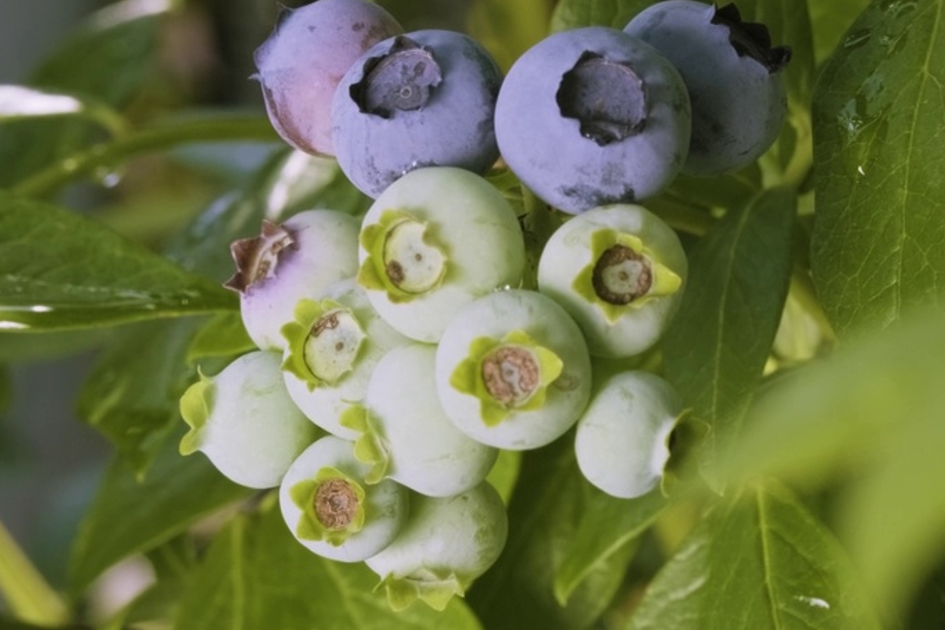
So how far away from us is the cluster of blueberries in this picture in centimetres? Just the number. 16.3
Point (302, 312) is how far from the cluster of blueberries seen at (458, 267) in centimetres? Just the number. 1.4
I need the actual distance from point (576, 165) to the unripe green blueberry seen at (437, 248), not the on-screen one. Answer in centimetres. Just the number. 1.3
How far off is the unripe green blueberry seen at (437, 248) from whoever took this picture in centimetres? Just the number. 16.1
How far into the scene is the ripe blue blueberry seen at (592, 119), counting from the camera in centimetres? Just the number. 16.3
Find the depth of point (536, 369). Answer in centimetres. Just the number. 15.9
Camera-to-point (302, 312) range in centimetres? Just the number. 16.8
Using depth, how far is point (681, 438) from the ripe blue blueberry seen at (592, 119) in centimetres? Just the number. 2.6
